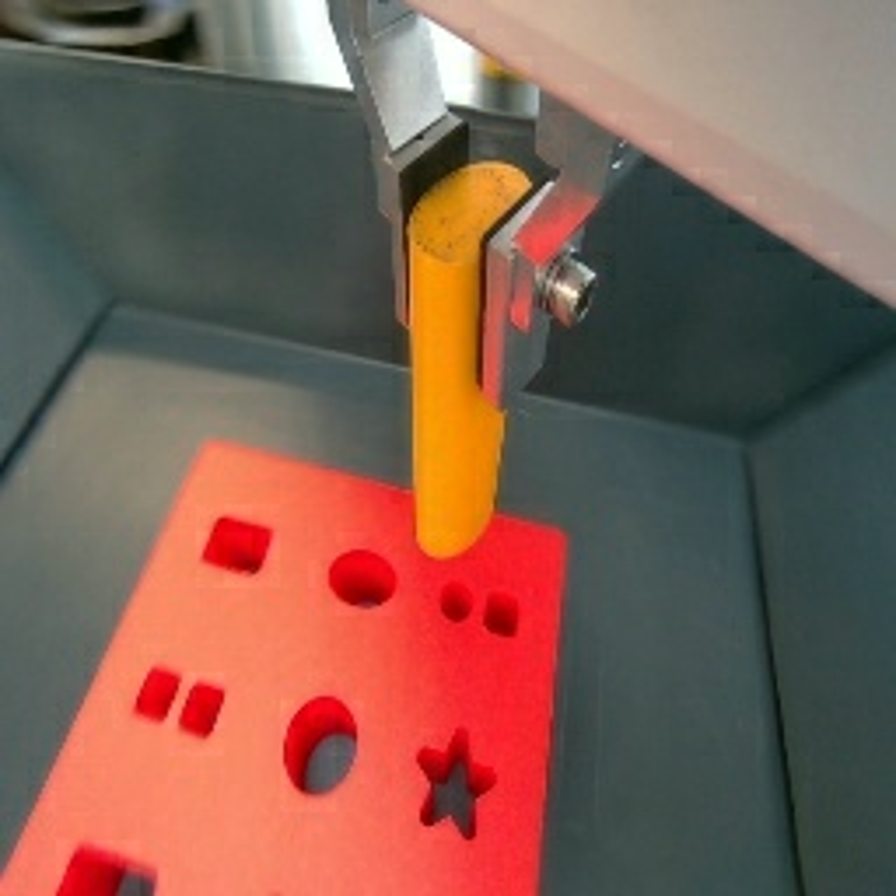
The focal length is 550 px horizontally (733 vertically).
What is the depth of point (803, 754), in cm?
29.3
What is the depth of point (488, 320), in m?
0.123
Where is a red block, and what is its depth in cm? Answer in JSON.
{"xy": [281, 610], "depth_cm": 29.3}
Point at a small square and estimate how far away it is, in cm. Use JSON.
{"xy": [239, 547], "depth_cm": 33.5}
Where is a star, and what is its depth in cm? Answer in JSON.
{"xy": [456, 782], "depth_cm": 28.0}
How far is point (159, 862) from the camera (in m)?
0.238
